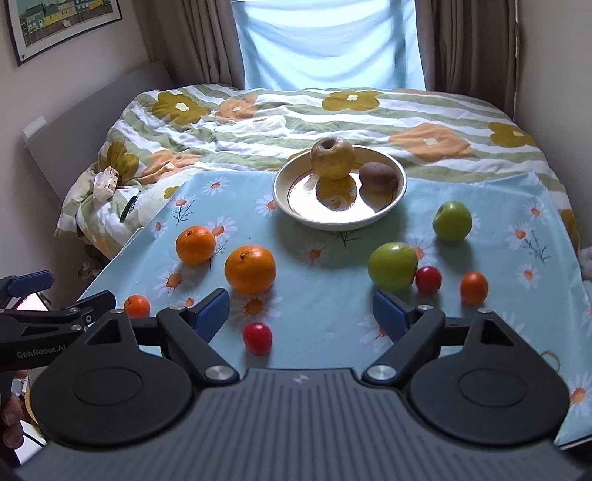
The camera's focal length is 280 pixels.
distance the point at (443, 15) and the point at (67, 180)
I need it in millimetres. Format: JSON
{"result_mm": 1982}

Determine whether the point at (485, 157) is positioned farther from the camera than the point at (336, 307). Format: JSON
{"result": true}

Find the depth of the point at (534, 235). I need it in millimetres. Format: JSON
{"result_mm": 292}

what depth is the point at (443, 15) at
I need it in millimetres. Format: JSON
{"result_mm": 930}

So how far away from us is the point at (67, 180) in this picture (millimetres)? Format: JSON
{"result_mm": 918}

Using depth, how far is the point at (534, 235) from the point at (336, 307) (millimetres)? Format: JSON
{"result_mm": 312}

